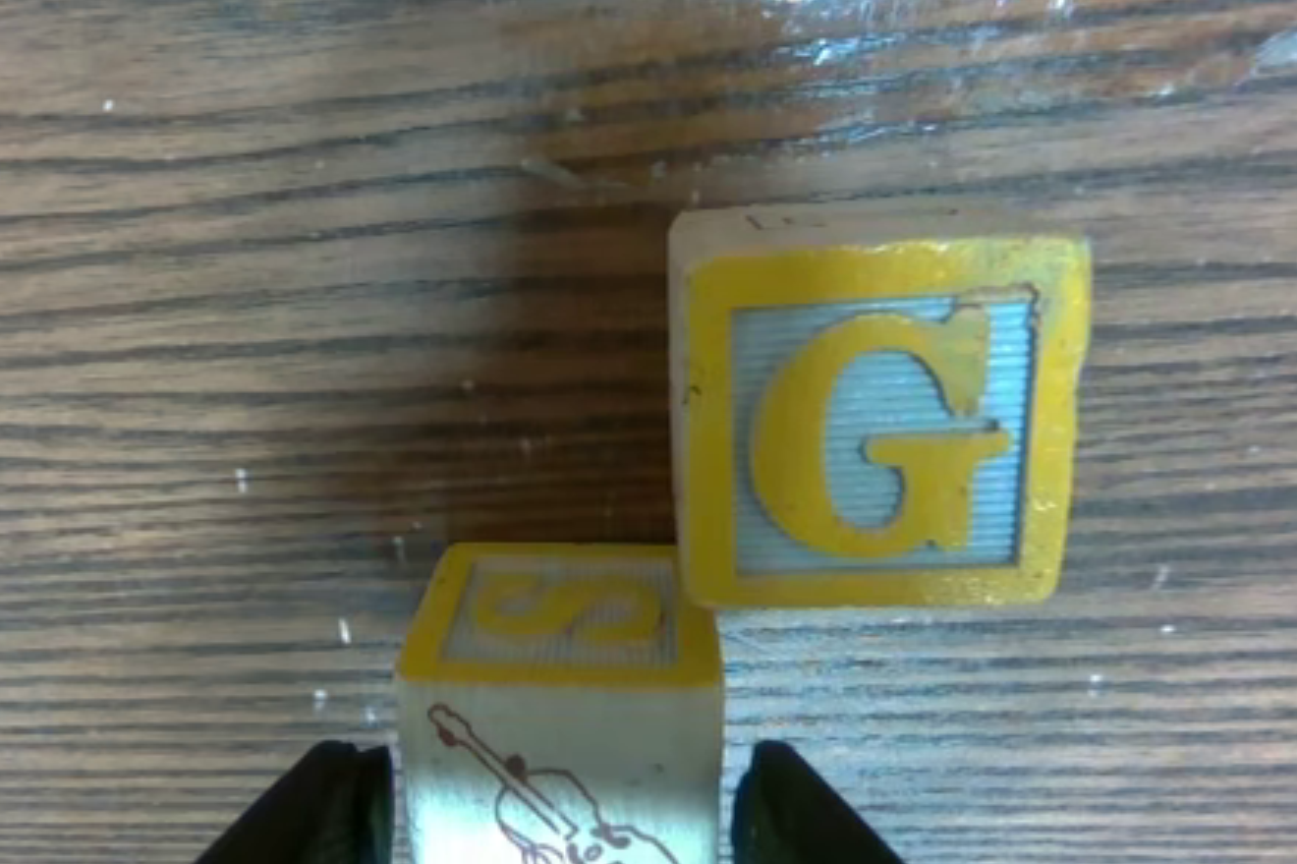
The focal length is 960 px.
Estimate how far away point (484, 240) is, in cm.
10.2
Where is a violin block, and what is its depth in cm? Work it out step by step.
Position in the image: (561, 659)
Edge pixels: (402, 748), (720, 748)
Size in pixels = 720 - 402 = 318 px
Physical size ≈ 2.9 cm
Depth = focal length · physical size / size in pixels = 960 · 2.9 / 318 = 8.8 cm
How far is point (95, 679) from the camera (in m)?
0.13
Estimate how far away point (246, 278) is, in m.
0.11
